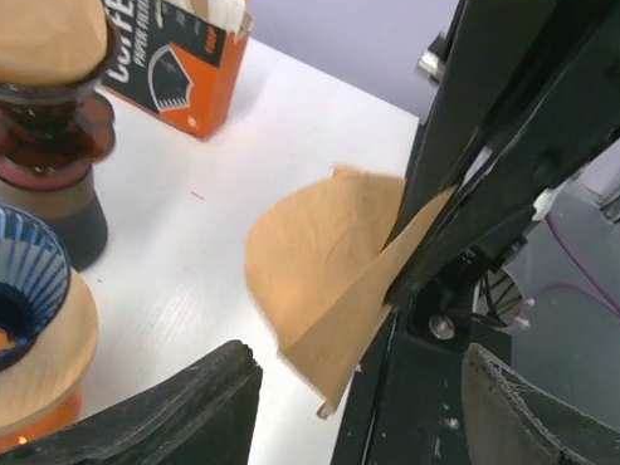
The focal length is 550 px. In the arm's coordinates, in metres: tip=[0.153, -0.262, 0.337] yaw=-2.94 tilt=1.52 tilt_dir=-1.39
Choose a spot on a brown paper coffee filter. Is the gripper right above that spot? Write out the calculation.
Brown paper coffee filter: at (20, 32)
Going straight down, the gripper lands at: (344, 368)
Gap right in the image ≈ -0.171 m
Gap up in the image ≈ 0.218 m
Image right, in the arm's axes = (cos(yaw), sin(yaw)) = (cos(-2.94), sin(-2.94)) = (-0.980, -0.200)
Image up, in the arm's axes = (-sin(yaw), cos(yaw)) = (0.200, -0.980)
Move = gap right * image right + gap up * image up = -0.171 * (-0.980, -0.200) + 0.218 * (0.200, -0.980) = (0.211, -0.179) m
Goal = tip + move = (0.153, -0.262) + (0.211, -0.179) = (0.364, -0.441) m
Distance to move = sqrt(0.211^2 + (-0.179)^2) = 0.277 m
Lined up (within 0.02 m)? 0.277 >= 0.02, so no
